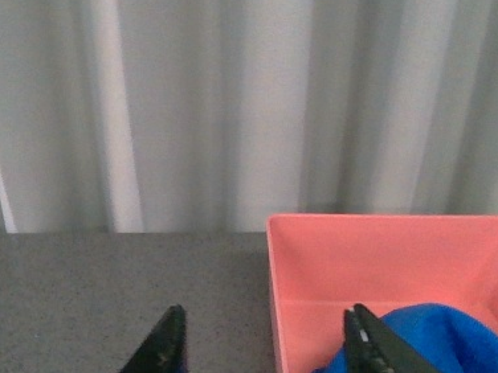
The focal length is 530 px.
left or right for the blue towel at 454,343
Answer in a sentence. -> The blue towel at 454,343 is positioned to the gripper's right.
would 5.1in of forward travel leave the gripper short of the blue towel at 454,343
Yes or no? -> yes
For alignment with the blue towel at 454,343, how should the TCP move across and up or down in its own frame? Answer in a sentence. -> The sideways and vertical offset from the gripper's axis to the blue towel at 454,343 is 6.6in right and 8.2in down.
